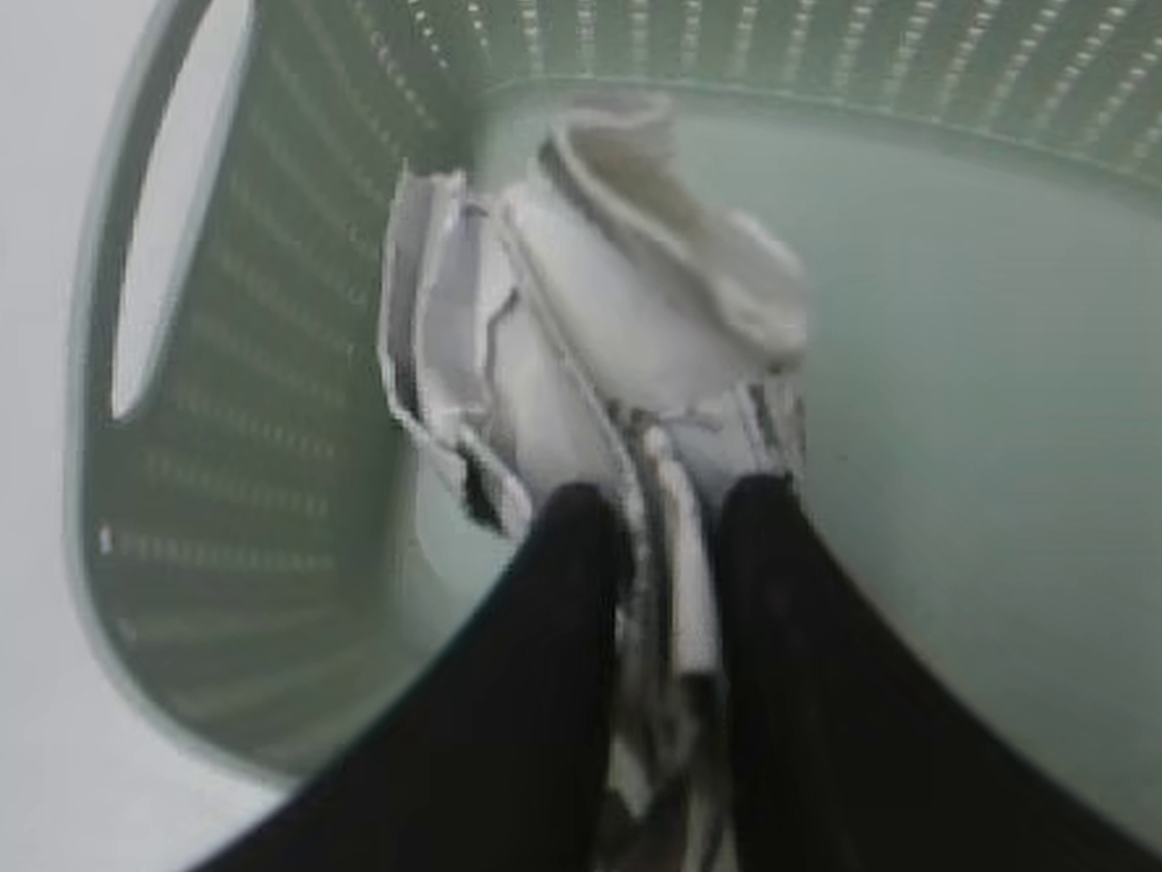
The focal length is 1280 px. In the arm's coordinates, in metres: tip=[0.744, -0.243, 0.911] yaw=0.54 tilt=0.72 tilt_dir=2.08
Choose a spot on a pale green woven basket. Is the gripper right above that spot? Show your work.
Pale green woven basket: at (1100, 30)
Where the gripper would land: (645, 645)
Error right in the picture ≈ 0.079 m
Error up in the picture ≈ 0.100 m
Picture right, in the arm's axes = (cos(yaw), sin(yaw)) = (cos(0.54), sin(0.54)) = (0.858, 0.514)
Picture up, in the arm's axes = (-sin(yaw), cos(yaw)) = (-0.514, 0.858)
Move = error right * picture right + error up * picture up = 0.079 * (0.858, 0.514) + 0.100 * (-0.514, 0.858) = (0.016, 0.126) m
Target = tip + move = (0.744, -0.243) + (0.016, 0.126) = (0.760, -0.117) m
Length of the move = sqrt(0.016^2 + 0.126^2) = 0.127 m
Lined up (within 0.02 m)? 0.127 >= 0.02, so no
